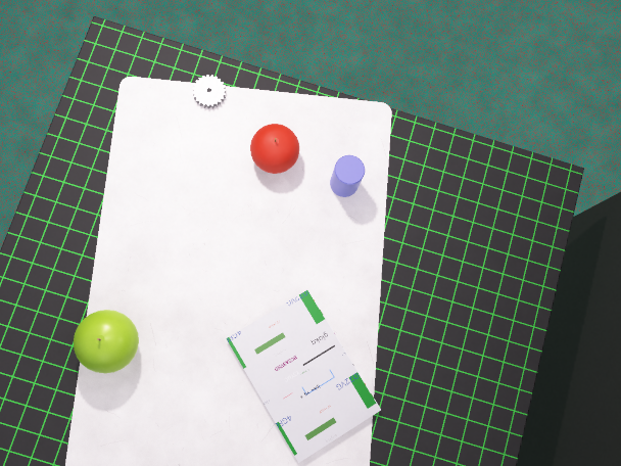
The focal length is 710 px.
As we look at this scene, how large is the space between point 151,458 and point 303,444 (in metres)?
0.198

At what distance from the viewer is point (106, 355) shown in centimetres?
87.7

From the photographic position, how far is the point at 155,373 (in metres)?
0.945

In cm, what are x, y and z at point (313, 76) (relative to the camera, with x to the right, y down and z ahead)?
(0.6, -40.5, 184.9)

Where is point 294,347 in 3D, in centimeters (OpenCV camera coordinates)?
(-2.1, 15.4, 95.5)

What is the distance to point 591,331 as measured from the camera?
106.3 cm

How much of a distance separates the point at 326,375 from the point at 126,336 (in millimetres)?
266

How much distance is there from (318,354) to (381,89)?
1060mm

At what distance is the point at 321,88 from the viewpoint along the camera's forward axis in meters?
1.043

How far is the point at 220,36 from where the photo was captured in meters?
1.854

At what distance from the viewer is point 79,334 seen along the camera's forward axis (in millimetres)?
885

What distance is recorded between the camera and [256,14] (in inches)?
73.75

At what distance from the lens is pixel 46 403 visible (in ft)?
3.045

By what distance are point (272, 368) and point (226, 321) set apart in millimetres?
89
